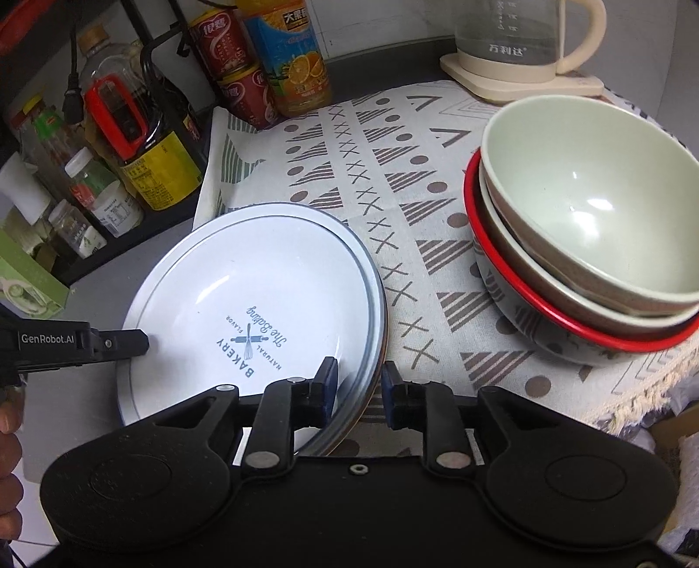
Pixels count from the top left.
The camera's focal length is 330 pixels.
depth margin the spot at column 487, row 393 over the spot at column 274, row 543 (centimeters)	4.8
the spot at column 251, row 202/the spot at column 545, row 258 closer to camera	spot at column 545, row 258
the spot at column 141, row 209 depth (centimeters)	35.7
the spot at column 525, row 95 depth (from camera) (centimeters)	31.7
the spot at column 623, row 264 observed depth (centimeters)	17.2
